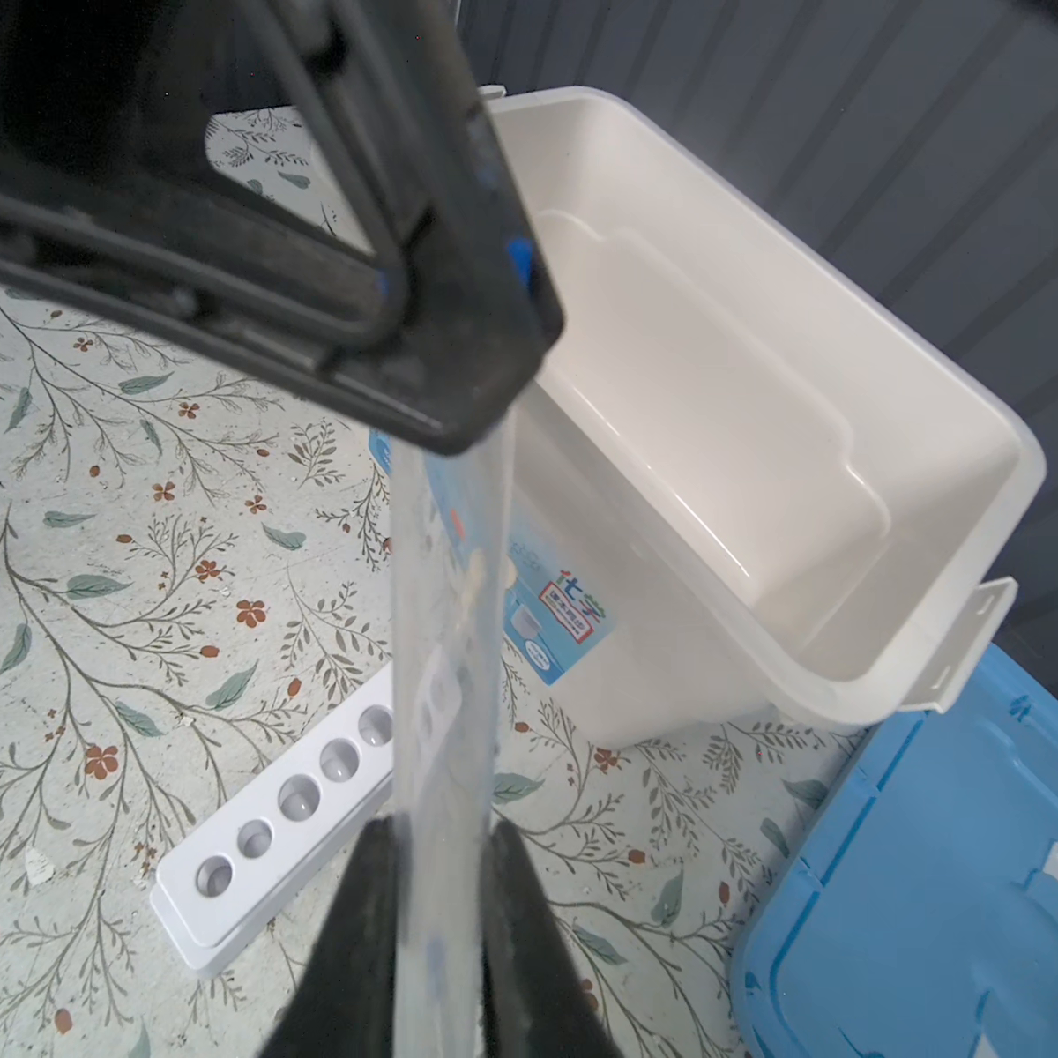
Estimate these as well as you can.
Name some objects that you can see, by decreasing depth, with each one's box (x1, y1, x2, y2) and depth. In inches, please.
1. white plastic bin: [490, 87, 1044, 746], 15.9 in
2. white tube rack: [150, 663, 394, 978], 9.1 in

